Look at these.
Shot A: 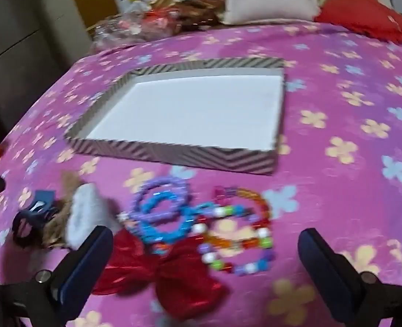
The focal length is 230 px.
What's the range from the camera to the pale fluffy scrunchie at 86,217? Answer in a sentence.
The depth is 17.7 centimeters.

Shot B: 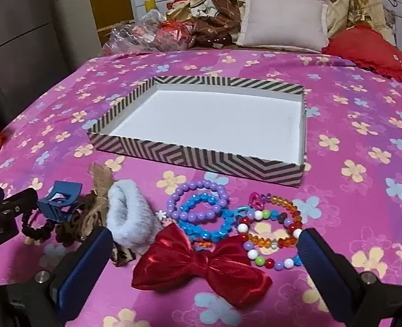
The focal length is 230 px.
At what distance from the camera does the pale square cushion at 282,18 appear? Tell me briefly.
Roughly 79.4 centimeters.

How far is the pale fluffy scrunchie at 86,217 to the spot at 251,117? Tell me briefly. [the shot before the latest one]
Looks like 23.6 centimeters.

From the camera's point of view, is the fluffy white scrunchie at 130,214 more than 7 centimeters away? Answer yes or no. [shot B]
yes

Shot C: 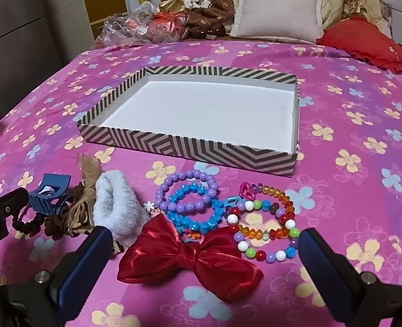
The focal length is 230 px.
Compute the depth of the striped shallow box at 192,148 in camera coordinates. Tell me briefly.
26.7 centimeters.

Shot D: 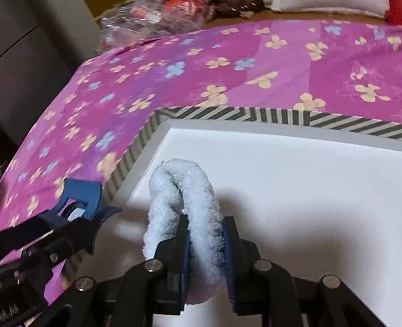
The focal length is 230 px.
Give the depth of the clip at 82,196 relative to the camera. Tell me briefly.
15.6 centimeters from the camera.

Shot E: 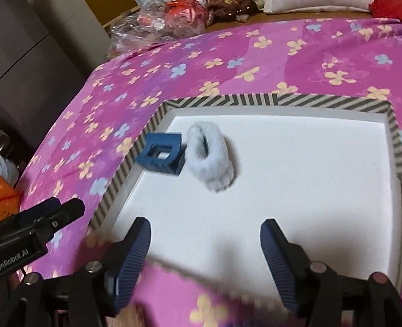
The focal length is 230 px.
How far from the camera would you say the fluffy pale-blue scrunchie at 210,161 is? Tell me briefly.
22.0 centimeters, roughly.

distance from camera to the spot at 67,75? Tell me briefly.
Roughly 117.1 centimeters from the viewpoint.

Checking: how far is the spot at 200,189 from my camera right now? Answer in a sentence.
It's about 26.4 centimeters away.

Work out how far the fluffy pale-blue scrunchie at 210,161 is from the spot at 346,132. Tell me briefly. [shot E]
16.8 centimeters or so.

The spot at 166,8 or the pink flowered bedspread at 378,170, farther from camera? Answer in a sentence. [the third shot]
The spot at 166,8 is more distant.

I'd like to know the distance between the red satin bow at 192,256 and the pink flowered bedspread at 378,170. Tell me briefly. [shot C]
26.1 centimeters

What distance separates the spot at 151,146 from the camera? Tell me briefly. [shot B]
Depth: 29.4 centimeters.

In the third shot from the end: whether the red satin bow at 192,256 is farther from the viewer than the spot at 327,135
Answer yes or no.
no

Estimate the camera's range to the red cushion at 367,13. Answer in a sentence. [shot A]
I'd say 44.6 centimeters.

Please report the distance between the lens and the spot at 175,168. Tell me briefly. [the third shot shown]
Maybe 28.0 centimeters.

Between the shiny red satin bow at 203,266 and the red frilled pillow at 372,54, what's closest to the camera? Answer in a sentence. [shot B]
The shiny red satin bow sits closer.

